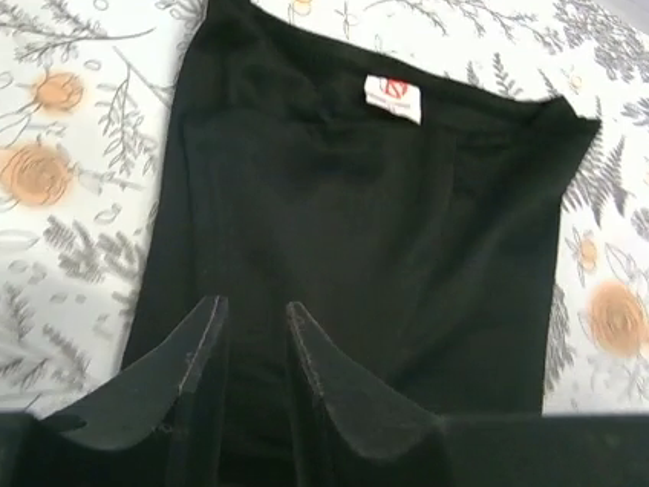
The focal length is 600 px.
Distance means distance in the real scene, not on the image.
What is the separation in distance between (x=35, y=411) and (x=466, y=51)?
0.934ft

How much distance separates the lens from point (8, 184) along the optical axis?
0.799ft

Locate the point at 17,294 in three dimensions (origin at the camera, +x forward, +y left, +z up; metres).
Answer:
(0.240, 0.129, -0.022)

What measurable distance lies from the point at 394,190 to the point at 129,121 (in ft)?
0.438

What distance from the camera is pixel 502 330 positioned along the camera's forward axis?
319 millimetres

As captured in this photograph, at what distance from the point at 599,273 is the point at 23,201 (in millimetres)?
307

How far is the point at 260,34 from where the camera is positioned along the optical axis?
28.9 centimetres

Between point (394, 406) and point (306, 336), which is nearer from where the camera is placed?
point (394, 406)

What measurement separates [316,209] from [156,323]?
0.093m

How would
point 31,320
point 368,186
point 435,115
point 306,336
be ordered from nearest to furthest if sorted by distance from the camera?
point 306,336
point 31,320
point 368,186
point 435,115

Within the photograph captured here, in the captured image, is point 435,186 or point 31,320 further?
point 435,186

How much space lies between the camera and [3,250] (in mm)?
240

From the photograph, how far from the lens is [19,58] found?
0.825ft

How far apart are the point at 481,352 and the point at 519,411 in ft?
0.118

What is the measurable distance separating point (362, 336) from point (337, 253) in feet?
0.134

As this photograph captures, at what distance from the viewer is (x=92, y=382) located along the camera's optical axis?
247 millimetres

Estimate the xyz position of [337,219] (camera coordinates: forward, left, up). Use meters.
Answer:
(0.294, -0.006, 0.012)

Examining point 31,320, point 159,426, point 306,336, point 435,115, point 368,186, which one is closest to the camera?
point 159,426

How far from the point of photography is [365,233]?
299 mm

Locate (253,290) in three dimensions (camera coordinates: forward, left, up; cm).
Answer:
(27.4, 3.3, -2.1)

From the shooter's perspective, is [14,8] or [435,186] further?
[435,186]

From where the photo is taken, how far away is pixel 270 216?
28.1 cm

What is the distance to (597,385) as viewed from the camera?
34.6 centimetres
